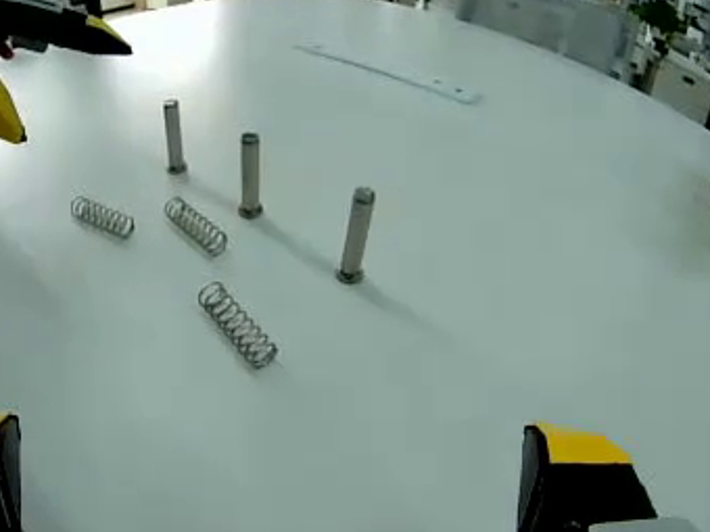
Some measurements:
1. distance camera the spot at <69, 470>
roughly 14.7 cm
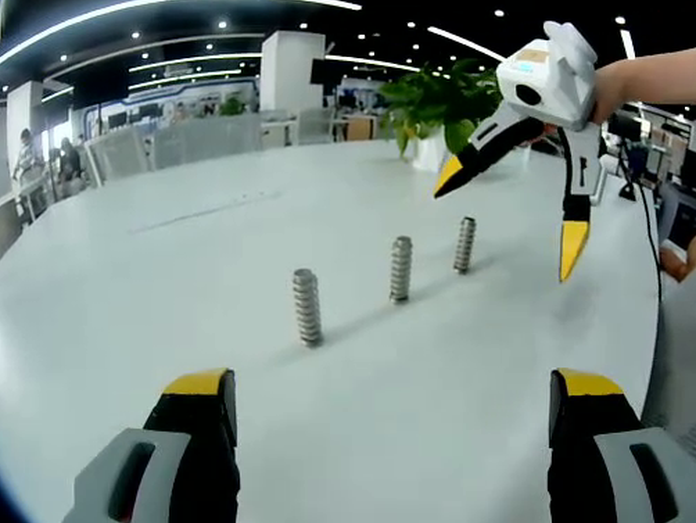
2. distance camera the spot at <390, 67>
roughly 503.1 cm
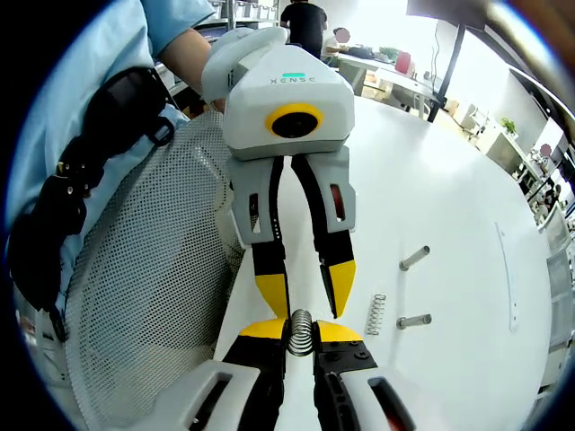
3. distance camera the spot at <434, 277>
roughly 23.3 cm
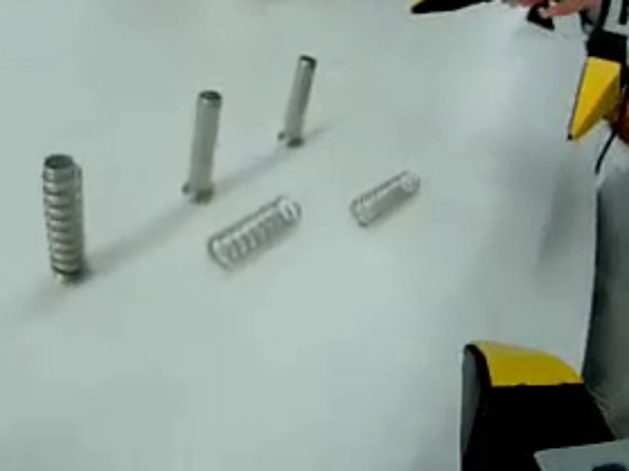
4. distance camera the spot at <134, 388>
roughly 15.8 cm
